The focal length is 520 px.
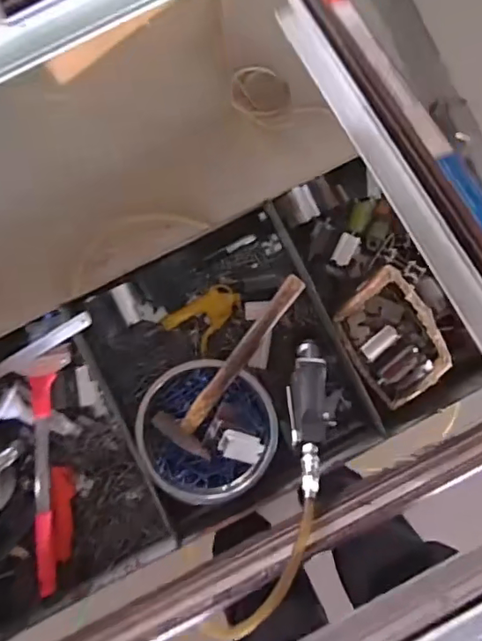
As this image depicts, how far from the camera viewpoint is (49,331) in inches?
29.16

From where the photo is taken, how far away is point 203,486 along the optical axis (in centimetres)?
77.7

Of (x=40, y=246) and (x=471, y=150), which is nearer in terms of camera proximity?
(x=471, y=150)

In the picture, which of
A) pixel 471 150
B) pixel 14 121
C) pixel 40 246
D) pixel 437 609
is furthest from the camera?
pixel 40 246

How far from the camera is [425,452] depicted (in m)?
0.688

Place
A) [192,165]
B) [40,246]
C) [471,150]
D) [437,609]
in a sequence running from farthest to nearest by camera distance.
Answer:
[192,165] → [40,246] → [471,150] → [437,609]

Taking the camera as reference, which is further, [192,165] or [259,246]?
[192,165]

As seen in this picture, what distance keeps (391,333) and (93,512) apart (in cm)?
53.5

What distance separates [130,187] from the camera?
1330 mm

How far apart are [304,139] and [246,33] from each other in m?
0.297

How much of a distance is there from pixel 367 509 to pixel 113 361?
0.427 meters

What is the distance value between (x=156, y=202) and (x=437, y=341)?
866 millimetres

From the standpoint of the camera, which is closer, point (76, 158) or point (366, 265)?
point (366, 265)

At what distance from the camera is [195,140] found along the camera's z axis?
1.346m

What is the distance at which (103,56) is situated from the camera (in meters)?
1.192

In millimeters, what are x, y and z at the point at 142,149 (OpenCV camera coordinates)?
(-256, -444, 1311)

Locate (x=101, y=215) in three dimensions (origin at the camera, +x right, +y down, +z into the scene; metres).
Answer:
(-0.360, -0.273, 1.312)

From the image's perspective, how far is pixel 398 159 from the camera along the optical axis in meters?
0.547

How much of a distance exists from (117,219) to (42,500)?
77.9cm

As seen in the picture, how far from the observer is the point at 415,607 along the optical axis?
497 millimetres

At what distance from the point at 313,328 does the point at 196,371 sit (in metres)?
0.195

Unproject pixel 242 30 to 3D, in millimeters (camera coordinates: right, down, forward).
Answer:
(4, -714, 1241)

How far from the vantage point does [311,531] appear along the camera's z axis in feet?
2.105
